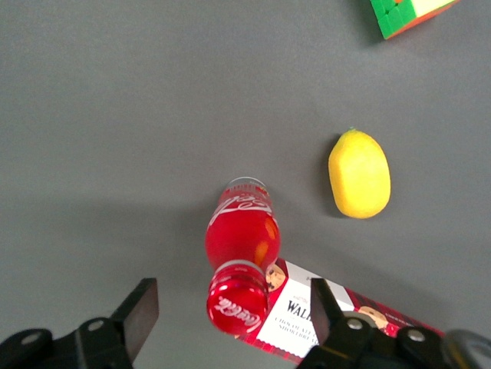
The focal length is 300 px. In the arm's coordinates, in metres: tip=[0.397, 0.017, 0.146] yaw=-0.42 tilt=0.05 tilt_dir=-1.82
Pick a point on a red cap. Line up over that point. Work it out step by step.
Red cap: at (237, 306)
Where the gripper would land: (230, 286)
Error right in the image ≈ 0.005 m
Error up in the image ≈ 0.002 m
Image right, in the arm's axes = (cos(yaw), sin(yaw)) = (cos(-0.42), sin(-0.42)) = (0.913, -0.408)
Image up, in the arm's axes = (-sin(yaw), cos(yaw)) = (0.408, 0.913)
Move = error right × image right + error up × image up = 0.005 × (0.913, -0.408) + 0.002 × (0.408, 0.913) = (0.005, 0.000) m
Target = tip + move = (0.397, 0.017) + (0.005, 0.000) = (0.402, 0.017) m
Distance to move = √(0.005² + 0.000²) = 0.005 m
Lined up already (within 0.02 m)? 0.005 < 0.02, so yes
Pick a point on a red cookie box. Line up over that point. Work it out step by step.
Red cookie box: at (293, 314)
Where the gripper would land: (230, 286)
Error right in the image ≈ 0.052 m
Error up in the image ≈ -0.099 m
Image right, in the arm's axes = (cos(yaw), sin(yaw)) = (cos(-0.42), sin(-0.42)) = (0.913, -0.408)
Image up, in the arm's axes = (-sin(yaw), cos(yaw)) = (0.408, 0.913)
Move = error right × image right + error up × image up = 0.052 × (0.913, -0.408) + (-0.099) × (0.408, 0.913) = (0.007, -0.112) m
Target = tip + move = (0.397, 0.017) + (0.007, -0.112) = (0.404, -0.095) m
Distance to move = √(0.007² + (-0.112)²) = 0.112 m
Lined up already (within 0.02 m)? 0.112 ≥ 0.02, so no
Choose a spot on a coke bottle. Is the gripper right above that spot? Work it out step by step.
Coke bottle: at (242, 246)
Where the gripper would land: (230, 286)
Error right in the image ≈ 0.006 m
Error up in the image ≈ 0.014 m
Image right, in the arm's axes = (cos(yaw), sin(yaw)) = (cos(-0.42), sin(-0.42)) = (0.913, -0.408)
Image up, in the arm's axes = (-sin(yaw), cos(yaw)) = (0.408, 0.913)
Move = error right × image right + error up × image up = 0.006 × (0.913, -0.408) + 0.014 × (0.408, 0.913) = (0.011, 0.010) m
Target = tip + move = (0.397, 0.017) + (0.011, 0.010) = (0.408, 0.027) m
Distance to move = √(0.011² + 0.010²) = 0.015 m
Lined up (within 0.02 m)? 0.015 < 0.02, so yes
